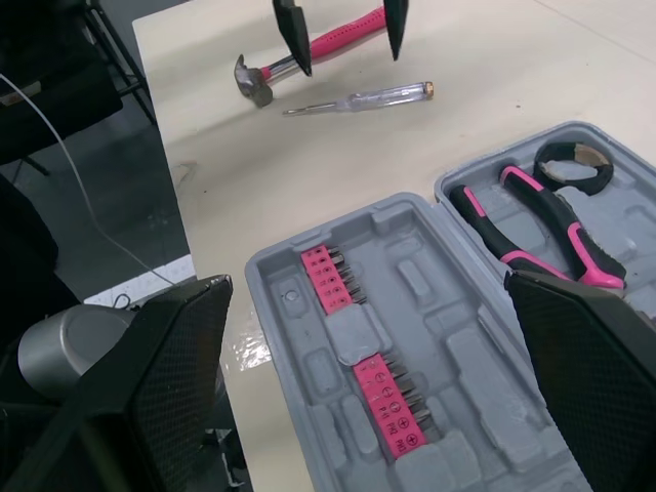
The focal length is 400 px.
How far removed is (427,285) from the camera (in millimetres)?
231

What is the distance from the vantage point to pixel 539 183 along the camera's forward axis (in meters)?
0.247

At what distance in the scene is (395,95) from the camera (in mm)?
354

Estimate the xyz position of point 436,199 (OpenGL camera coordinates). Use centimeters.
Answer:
(6.9, 3.1, -26.3)

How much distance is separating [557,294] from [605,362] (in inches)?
0.62

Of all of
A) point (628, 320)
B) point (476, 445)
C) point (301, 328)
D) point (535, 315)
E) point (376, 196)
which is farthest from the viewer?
point (376, 196)

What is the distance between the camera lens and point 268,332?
221 millimetres

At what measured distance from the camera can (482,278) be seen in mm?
219

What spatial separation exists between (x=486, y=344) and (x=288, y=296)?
113mm

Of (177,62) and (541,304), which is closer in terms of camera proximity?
(541,304)

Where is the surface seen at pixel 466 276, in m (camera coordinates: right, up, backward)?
(0.075, -0.016, -0.223)

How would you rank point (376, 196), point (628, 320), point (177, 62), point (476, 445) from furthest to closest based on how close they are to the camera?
point (177, 62) > point (376, 196) > point (476, 445) > point (628, 320)

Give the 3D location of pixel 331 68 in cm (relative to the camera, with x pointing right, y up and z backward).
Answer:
(0.1, 17.6, -39.7)

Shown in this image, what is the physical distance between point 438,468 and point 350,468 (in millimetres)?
39

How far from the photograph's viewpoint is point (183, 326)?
0.240 ft

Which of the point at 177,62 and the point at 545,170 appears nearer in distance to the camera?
the point at 545,170

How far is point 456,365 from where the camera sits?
0.655 ft

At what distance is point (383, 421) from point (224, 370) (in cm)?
9.5

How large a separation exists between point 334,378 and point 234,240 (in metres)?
0.127

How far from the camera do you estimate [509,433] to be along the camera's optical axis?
0.178 m

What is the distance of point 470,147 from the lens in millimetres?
302

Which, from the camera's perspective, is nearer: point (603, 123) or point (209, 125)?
point (603, 123)

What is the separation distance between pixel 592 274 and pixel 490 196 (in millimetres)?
78
